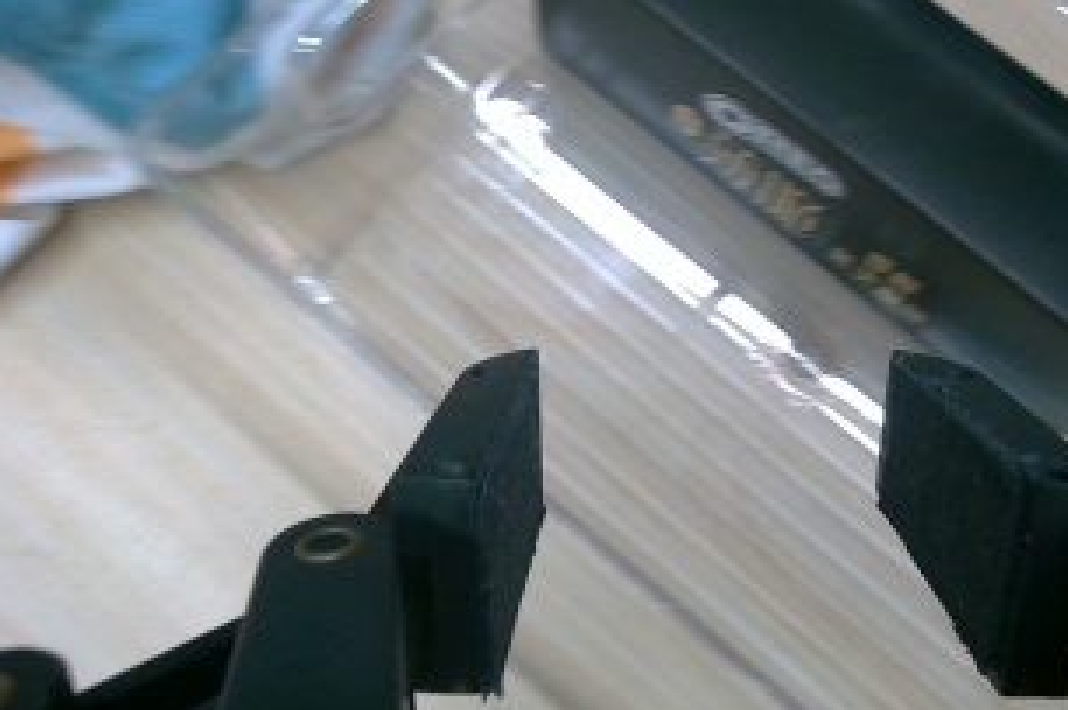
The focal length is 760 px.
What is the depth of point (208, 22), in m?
0.161
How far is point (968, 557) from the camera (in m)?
0.081
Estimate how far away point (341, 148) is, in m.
0.225
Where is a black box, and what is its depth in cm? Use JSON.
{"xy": [1066, 274], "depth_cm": 16.3}
